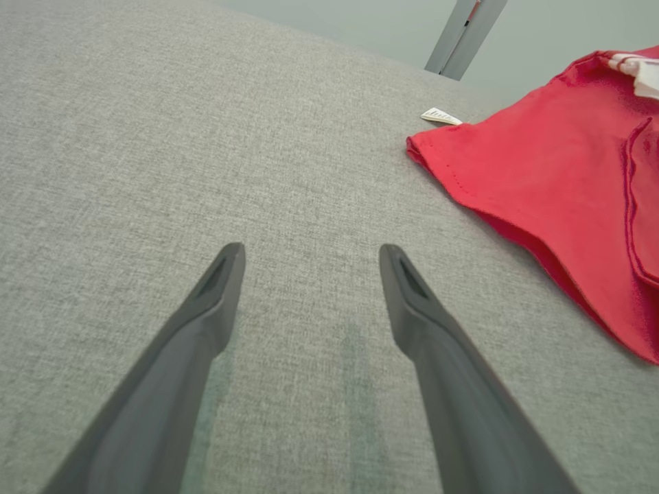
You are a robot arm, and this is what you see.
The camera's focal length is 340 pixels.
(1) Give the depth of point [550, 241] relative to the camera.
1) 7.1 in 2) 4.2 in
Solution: 1
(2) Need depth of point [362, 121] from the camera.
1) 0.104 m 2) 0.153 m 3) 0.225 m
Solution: 3
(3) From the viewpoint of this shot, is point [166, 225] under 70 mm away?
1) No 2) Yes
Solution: 1
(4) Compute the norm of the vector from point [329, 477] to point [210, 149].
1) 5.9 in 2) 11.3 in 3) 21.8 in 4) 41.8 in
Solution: 1
